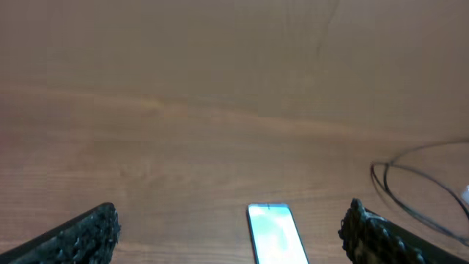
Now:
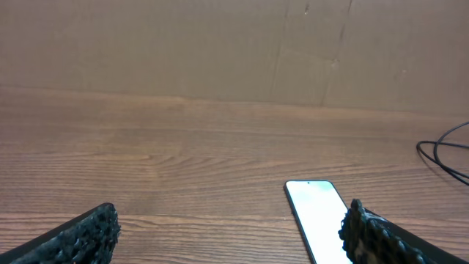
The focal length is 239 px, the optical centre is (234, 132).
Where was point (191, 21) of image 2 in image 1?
[170, 27]
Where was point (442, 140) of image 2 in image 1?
[394, 162]
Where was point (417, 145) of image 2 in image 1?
[371, 166]
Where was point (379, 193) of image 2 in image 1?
[330, 218]
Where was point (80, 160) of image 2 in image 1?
[49, 176]
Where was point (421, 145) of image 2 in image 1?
[375, 167]
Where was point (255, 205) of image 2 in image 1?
[218, 231]
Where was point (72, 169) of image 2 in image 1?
[40, 187]
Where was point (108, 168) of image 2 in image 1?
[78, 187]
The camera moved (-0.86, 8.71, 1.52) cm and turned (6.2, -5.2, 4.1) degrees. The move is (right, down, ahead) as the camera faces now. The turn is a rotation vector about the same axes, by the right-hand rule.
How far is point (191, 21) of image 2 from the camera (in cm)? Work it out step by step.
Same point in image 1: (170, 27)
Lens distortion: small
Corrected for the turn = (170, 27) rotated by (-6.2, 5.2, -4.1) degrees = (189, 62)
Shift in y = 62 - 21 = 41 px
Pixels from centre = 62 - 132 = -70 px
Depth = (focal length * move down - pixels from centre * move ahead) / shift = (239 * 8.71 - (-70) * 1.52) / 41 = (2081.69 - (-106.4)) / 41 = 2188.09 / 41 = 53.4 cm
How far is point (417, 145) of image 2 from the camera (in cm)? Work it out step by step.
Same point in image 1: (371, 166)
Lens distortion: small
Corrected for the turn = (371, 166) rotated by (-6.2, 5.2, -4.1) degrees = (408, 184)
Shift in y = 184 - 145 = 39 px
Pixels from centre = 184 - 132 = 52 px
Depth = (focal length * move down - pixels from centre * move ahead) / shift = (239 * 8.71 - 52 * 1.52) / 39 = (2081.69 - 79.04) / 39 = 2002.65 / 39 = 51.4 cm
